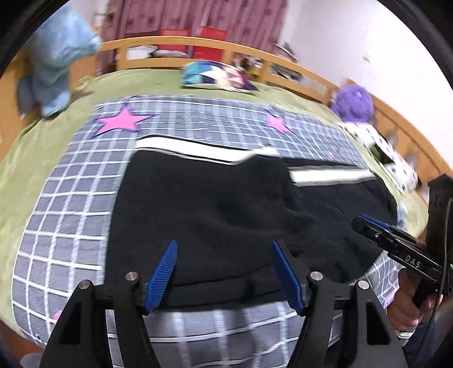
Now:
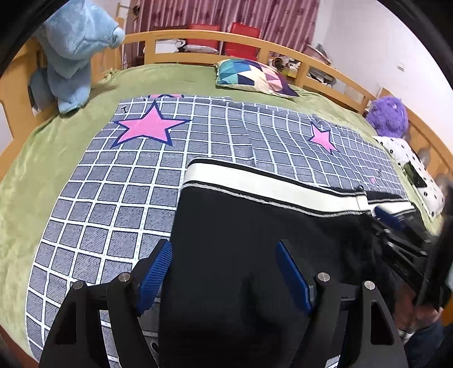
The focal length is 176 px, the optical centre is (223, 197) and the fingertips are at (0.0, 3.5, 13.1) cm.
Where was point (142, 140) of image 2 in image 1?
[117, 132]
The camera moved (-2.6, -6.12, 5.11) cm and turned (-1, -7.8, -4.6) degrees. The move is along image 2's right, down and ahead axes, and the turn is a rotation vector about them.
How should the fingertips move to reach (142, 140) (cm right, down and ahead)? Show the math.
Match in image 1: (117, 132)
Lens distortion: too large to triangulate
Depth by eye ≈ 29.3 cm
Right of the camera ≈ -15.2 cm
Down from the camera ≈ -10.6 cm
From the fingertips = (right, down, depth) - fingertips = (-15.2, -10.6, 29.3) - (0.0, 3.5, 13.1) = (-15.2, -14.1, 16.2) cm
Between the fingers? no
